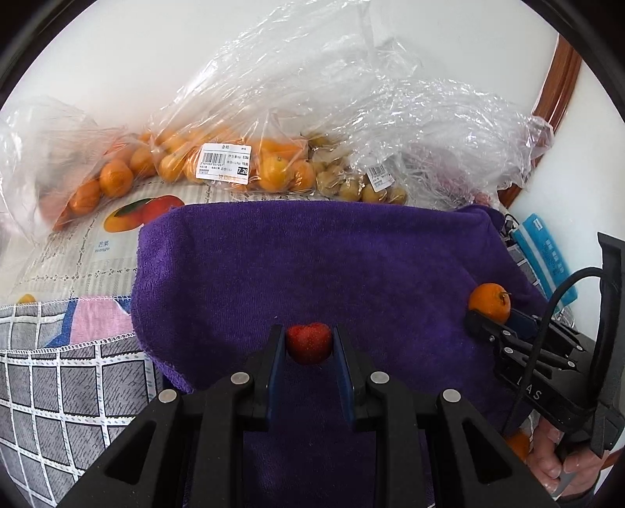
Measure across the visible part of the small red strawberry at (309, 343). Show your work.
Actual size ≈ 2.1 cm
Opposite edges: (307, 324), (312, 365)
Size in the image = √((312 - 307)² + (365 - 324)²) = 41 px
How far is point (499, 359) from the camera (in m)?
0.107
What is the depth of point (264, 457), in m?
0.097
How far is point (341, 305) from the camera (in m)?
0.163
